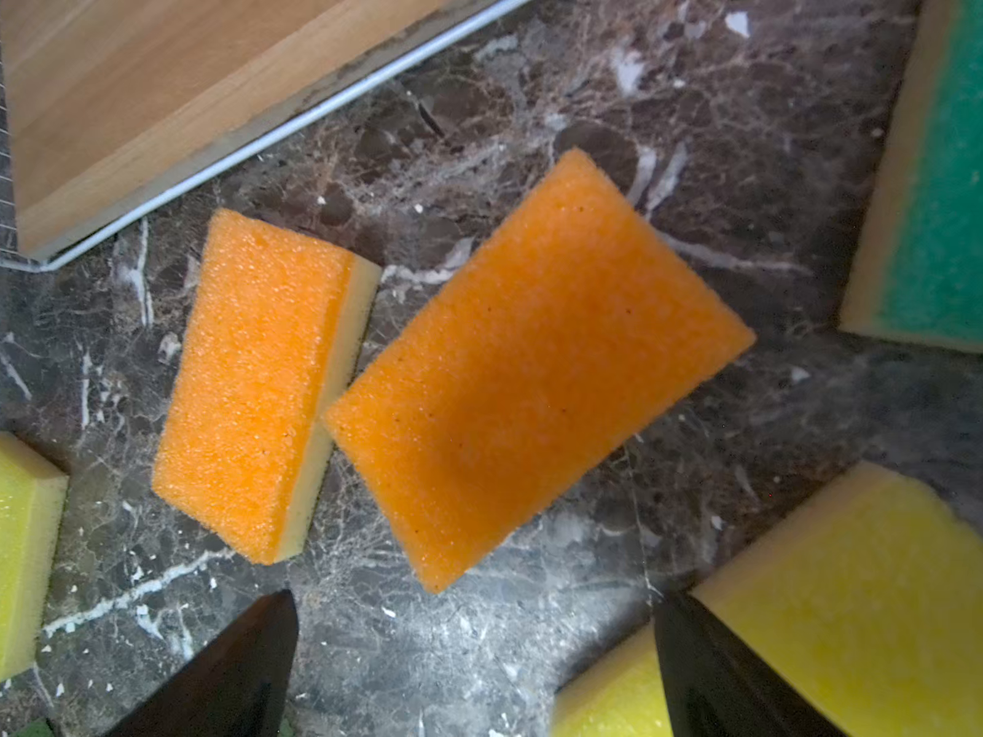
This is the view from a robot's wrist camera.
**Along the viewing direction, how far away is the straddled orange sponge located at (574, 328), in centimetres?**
Estimated at 11.9 cm.

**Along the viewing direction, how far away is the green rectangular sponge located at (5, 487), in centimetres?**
Estimated at 21.8 cm.

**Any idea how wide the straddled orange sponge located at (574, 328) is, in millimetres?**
68 mm, roughly.

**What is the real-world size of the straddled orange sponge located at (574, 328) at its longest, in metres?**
Approximately 0.115 m.

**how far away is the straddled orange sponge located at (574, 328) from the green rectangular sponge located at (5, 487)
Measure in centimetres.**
Roughly 30.0 cm in a straight line.

